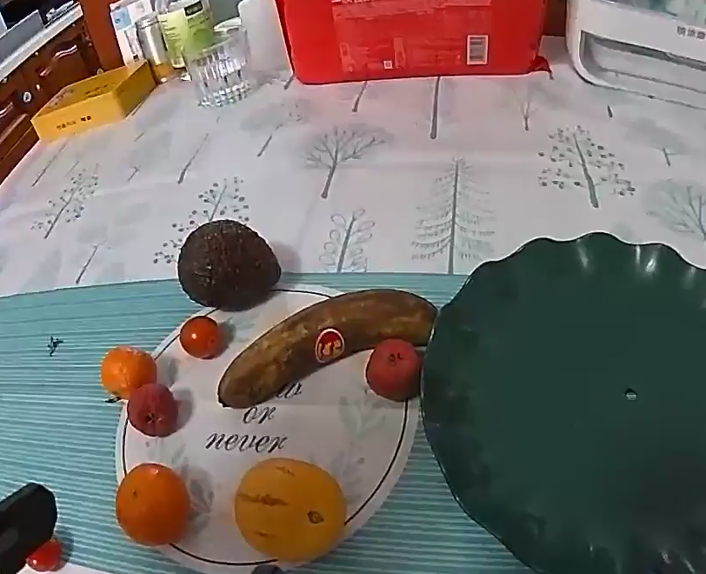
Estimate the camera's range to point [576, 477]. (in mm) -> 247 mm
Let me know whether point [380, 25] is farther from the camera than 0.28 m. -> Yes
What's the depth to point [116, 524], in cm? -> 28.6 cm
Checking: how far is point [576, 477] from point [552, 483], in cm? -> 1.4 cm
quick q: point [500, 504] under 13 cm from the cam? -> No
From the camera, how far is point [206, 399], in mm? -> 335 mm
